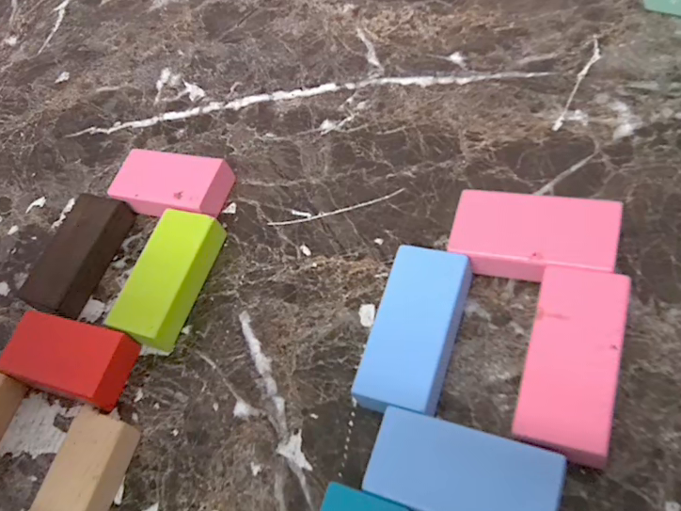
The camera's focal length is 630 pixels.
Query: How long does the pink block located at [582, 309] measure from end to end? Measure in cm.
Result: 6.0 centimetres.
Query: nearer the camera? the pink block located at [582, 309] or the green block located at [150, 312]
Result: The pink block.
